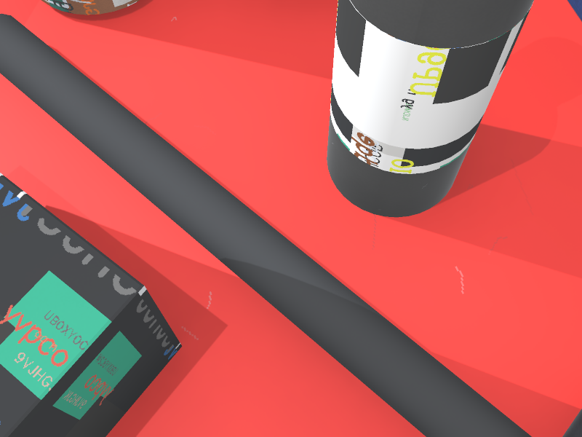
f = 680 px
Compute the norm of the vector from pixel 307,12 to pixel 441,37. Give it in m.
0.170
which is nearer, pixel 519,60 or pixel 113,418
pixel 113,418
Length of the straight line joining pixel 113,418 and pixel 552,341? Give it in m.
0.176
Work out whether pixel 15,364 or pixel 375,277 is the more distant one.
pixel 375,277
